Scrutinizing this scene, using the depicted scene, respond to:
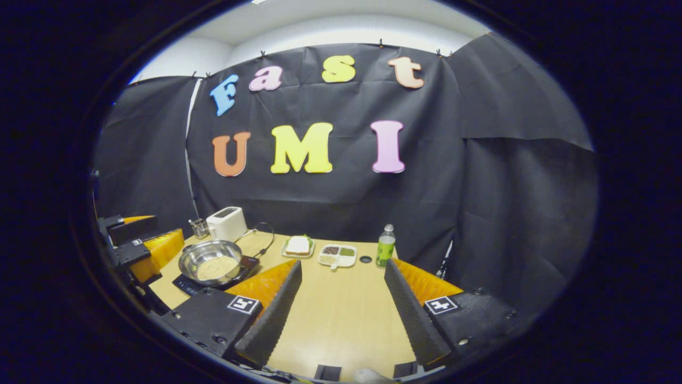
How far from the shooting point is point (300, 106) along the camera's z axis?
2.769ft

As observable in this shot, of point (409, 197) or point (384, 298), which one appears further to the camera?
point (409, 197)

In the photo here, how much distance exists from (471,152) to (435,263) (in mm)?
834

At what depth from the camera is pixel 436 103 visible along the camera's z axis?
0.72 m

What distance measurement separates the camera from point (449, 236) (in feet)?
2.94

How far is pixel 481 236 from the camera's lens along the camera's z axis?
601 mm

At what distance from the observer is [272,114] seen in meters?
0.87

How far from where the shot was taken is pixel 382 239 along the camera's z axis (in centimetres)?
60.2

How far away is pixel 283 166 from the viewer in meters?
0.94

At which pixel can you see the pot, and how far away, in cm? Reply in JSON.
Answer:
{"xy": [209, 262], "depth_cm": 48.1}

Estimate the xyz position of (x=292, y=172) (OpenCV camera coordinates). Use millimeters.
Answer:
(-289, -156, 939)

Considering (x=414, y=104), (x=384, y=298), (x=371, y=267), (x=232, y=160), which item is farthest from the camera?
(x=232, y=160)

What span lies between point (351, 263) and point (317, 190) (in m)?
0.49

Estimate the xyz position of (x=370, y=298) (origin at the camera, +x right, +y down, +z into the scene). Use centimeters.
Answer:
(9.0, 38.4, 47.1)

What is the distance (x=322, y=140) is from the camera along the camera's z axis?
88.3cm

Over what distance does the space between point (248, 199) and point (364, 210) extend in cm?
71.5

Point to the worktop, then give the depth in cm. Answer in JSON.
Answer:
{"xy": [341, 314], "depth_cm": 40.1}

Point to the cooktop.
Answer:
(198, 282)

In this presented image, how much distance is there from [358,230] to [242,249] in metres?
0.66

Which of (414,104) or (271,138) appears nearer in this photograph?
(414,104)
